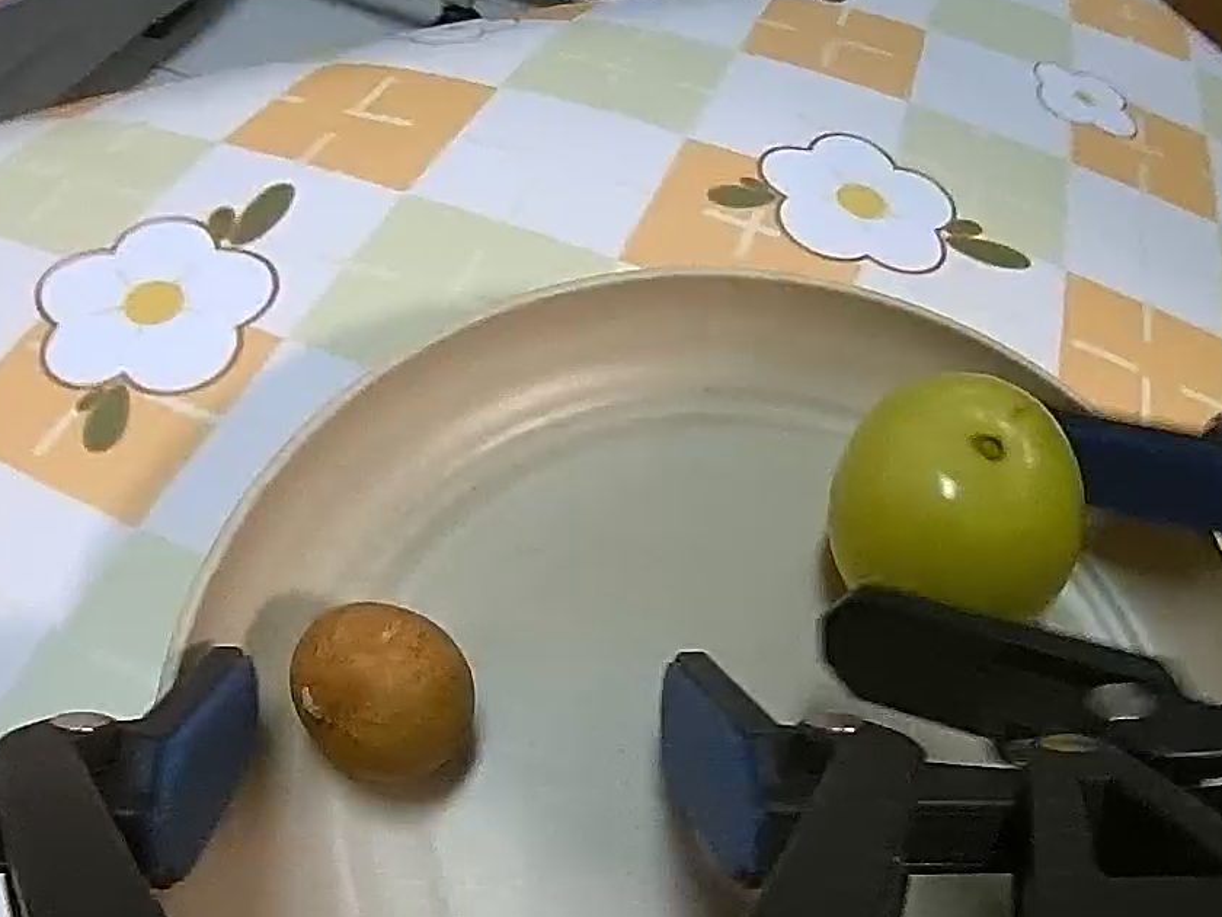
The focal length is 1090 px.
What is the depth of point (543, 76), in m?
0.305
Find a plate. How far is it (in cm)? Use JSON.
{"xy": [592, 479], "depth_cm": 20.7}
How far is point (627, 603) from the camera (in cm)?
19.3
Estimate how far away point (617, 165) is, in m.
0.279
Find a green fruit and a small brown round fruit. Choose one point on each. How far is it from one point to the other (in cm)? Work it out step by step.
Green fruit: pixel (956, 492), depth: about 16.3 cm
Small brown round fruit: pixel (383, 690), depth: about 15.8 cm
Difference in the image plane: about 9.6 cm
Depth difference = 16.3 - 15.8 = 0.5 cm
Straight-line distance = sqrt(difference in the image plane^2 + depth difference^2) = sqrt(9.6^2 + 0.5^2) = 9.6 cm
